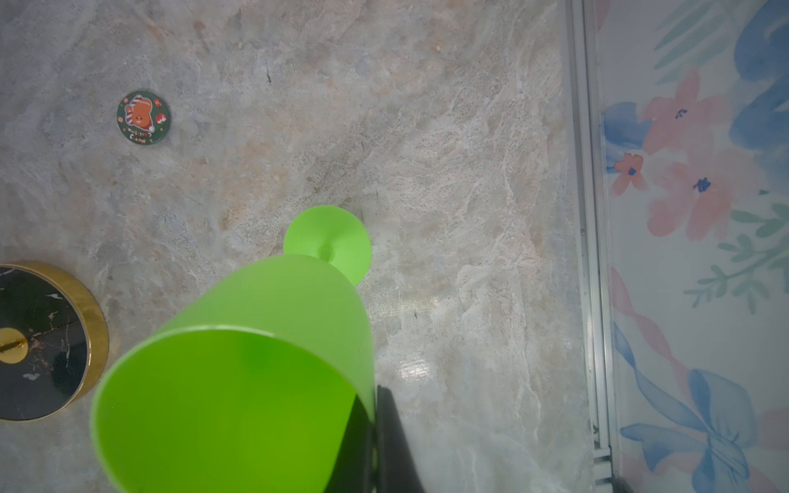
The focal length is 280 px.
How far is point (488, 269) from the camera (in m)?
0.310
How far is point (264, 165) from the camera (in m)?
0.290
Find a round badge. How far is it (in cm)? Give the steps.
Position in the image: (144, 111)
Edge pixels: (137, 143), (149, 92)
Span in pixels = √((149 − 137)² + (143 − 92)²) = 52 px
Physical span ≈ 4.9 cm
Depth = focal length × physical span / span in pixels = 280 × 4.9 / 52 = 26.4 cm
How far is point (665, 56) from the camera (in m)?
0.271
